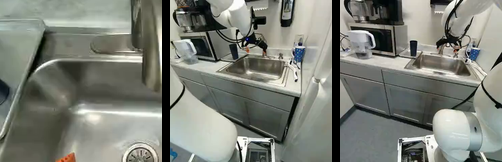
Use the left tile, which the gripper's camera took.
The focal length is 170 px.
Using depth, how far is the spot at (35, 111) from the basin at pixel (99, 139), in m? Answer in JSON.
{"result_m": 0.206}
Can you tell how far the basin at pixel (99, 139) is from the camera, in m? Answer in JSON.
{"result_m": 0.548}
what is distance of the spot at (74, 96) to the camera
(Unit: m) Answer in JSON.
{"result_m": 0.586}
